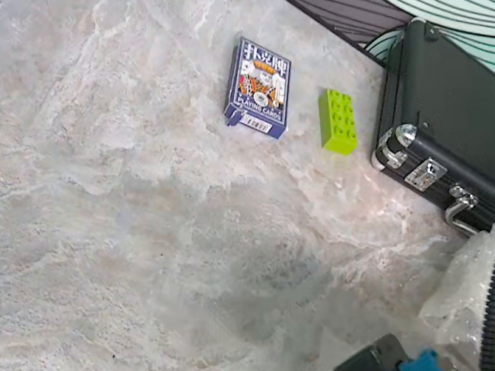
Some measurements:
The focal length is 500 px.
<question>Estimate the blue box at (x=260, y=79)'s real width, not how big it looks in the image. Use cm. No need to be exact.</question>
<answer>The blue box at (x=260, y=79) is roughly 6 cm across.</answer>
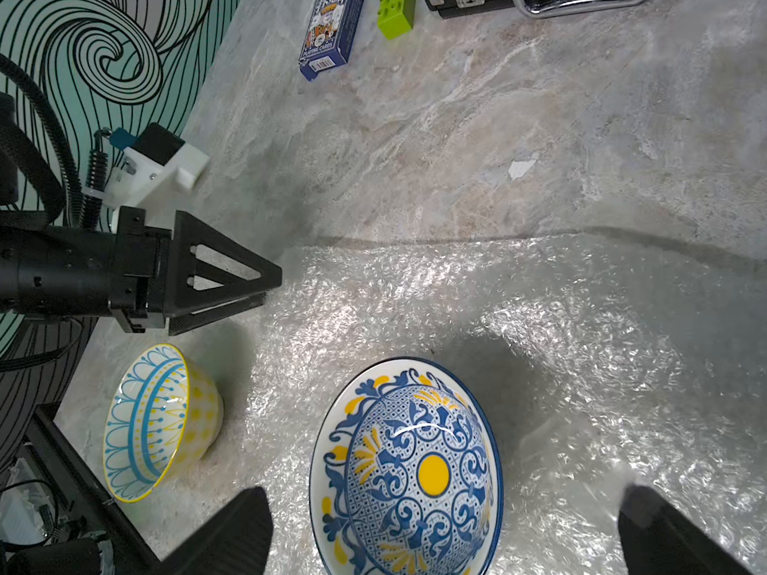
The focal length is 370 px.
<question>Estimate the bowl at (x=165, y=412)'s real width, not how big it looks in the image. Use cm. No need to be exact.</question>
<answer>The bowl at (x=165, y=412) is roughly 12 cm across.</answer>
